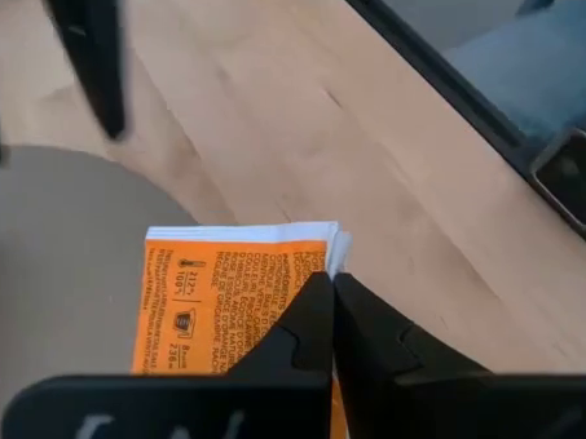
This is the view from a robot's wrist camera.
Tell me how far it is between the surface at (321, 209) and the surface at (101, 21). [m]
0.149m.
Tell me how far it is between the surface at (364, 107) and the surface at (502, 146). [m]
0.086m.
Tell me how far it is between the surface at (192, 363) and the surface at (159, 293). [m]
0.024m.
